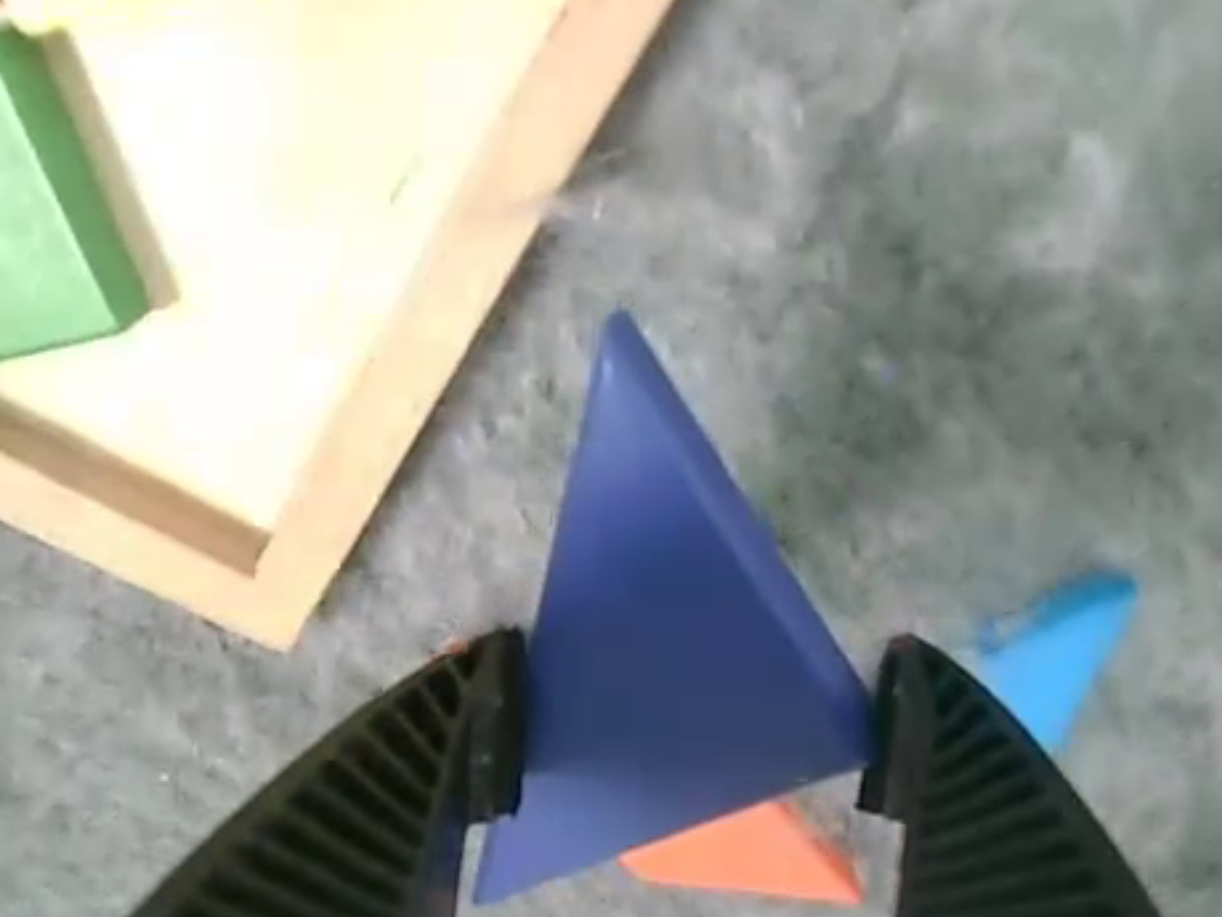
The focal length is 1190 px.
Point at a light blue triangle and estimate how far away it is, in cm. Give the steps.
Location: (1061, 647)
Endpoints: (1008, 617), (1100, 669)
Size in the image = sqrt((1100 - 1008)**2 + (669 - 617)**2) = 106 px
Actual size ~ 1.4 cm
Distance = focal length * actual size / size in the image = 1190 * 1.4 / 106 = 15.7 cm
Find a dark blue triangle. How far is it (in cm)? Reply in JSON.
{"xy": [665, 647], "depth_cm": 11.1}
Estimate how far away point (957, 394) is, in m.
0.158
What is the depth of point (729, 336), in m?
0.156
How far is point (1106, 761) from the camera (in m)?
0.186
